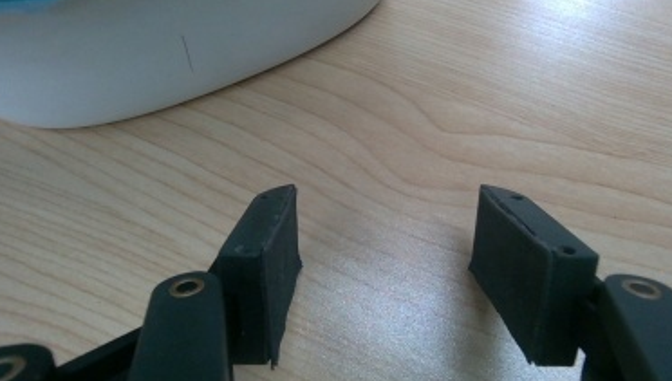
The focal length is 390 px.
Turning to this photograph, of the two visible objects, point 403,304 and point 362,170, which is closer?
point 403,304

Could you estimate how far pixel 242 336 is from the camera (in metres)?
0.071

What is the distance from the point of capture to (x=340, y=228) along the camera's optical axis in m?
0.114

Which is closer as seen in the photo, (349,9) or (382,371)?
(382,371)

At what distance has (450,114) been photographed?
0.442 feet

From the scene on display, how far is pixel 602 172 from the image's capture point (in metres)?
0.120

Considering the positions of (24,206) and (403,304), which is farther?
(24,206)

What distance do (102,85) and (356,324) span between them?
10.2 cm

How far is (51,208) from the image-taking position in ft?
0.401

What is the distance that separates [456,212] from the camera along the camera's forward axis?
0.378 ft

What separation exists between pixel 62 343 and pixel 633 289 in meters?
0.127

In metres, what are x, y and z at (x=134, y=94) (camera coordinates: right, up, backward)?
(-0.063, 0.030, -0.127)

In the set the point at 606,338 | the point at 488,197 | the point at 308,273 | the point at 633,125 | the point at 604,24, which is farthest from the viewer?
the point at 604,24

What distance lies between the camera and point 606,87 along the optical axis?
138 millimetres

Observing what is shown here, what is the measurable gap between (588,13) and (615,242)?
107 millimetres

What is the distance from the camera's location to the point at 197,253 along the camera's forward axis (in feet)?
0.369

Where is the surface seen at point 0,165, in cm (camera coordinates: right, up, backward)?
(-10.9, 0.8, -13.2)

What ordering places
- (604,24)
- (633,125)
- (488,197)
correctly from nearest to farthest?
(488,197) → (633,125) → (604,24)

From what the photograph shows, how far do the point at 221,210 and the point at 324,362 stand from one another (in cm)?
5.3

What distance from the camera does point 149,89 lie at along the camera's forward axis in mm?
128

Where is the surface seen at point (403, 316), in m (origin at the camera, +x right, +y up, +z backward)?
(0.018, -0.033, -0.100)

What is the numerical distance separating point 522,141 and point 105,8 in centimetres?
12.6

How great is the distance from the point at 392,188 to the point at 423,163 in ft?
0.046
